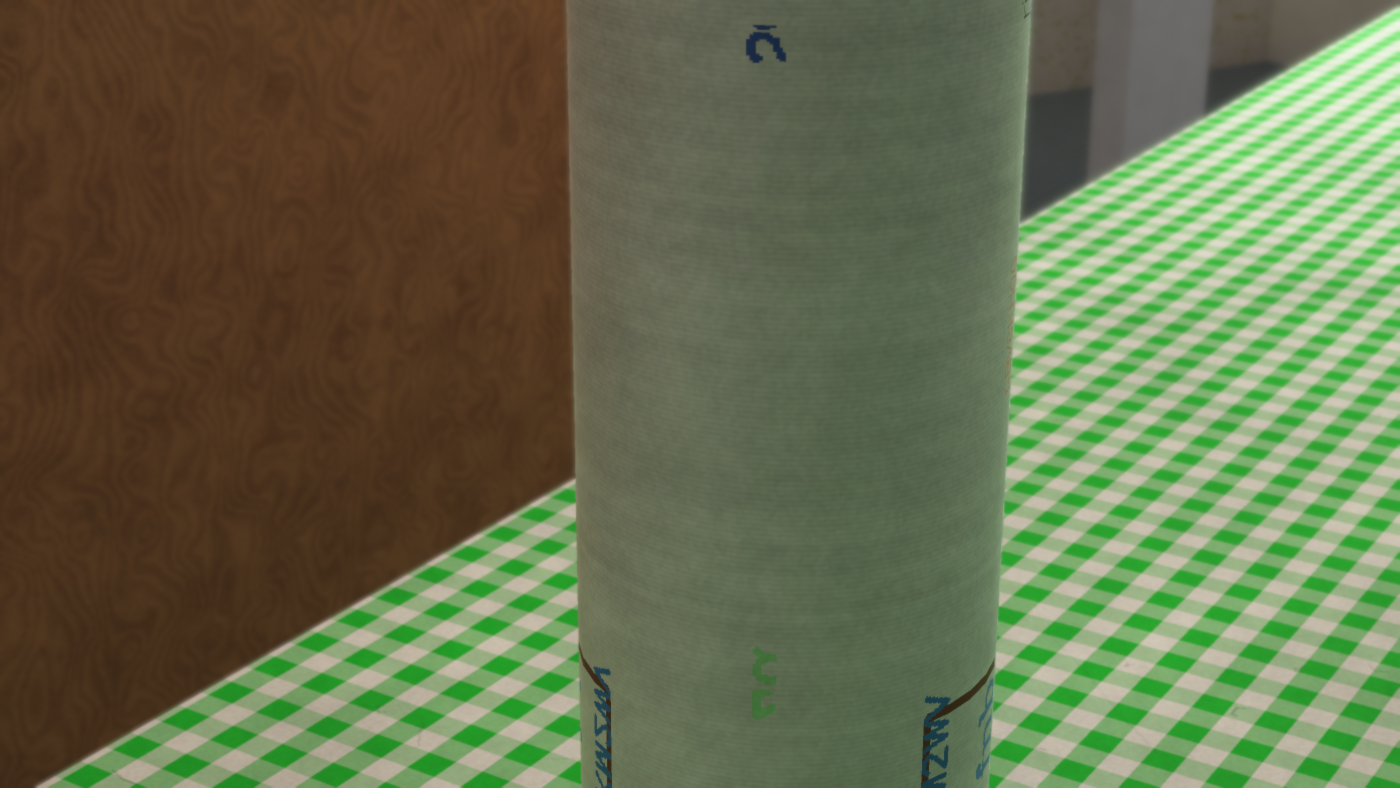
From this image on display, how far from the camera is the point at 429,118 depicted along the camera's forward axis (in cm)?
71.7

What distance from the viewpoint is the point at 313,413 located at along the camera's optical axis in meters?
0.698

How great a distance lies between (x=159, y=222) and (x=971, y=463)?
1.338 feet

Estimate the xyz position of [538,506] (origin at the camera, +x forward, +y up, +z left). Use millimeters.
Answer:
(414, -20, 29)

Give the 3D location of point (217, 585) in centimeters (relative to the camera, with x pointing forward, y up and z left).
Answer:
(67.7, -5.7, 14.3)

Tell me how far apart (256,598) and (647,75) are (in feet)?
1.562

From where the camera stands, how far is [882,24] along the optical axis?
238 millimetres

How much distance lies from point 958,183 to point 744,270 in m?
0.025

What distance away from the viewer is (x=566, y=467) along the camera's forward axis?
32.39 inches

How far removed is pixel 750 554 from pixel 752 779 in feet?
0.096

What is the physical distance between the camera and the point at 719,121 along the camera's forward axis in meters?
0.242

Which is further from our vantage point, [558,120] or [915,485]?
[558,120]

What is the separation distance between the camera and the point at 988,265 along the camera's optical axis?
25.7 centimetres

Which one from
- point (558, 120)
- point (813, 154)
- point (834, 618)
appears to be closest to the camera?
point (813, 154)

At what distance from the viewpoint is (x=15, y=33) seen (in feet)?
1.876

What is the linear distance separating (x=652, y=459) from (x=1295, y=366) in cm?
25.7

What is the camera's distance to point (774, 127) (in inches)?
9.49

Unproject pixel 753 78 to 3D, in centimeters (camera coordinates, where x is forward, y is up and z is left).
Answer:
(23.9, 3.3, -0.6)

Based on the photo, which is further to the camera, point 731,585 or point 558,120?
point 558,120

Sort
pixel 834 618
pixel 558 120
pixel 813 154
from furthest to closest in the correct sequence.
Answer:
pixel 558 120 → pixel 834 618 → pixel 813 154

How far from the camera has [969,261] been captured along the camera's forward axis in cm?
25.4

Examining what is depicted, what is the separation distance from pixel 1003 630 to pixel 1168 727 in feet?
0.123
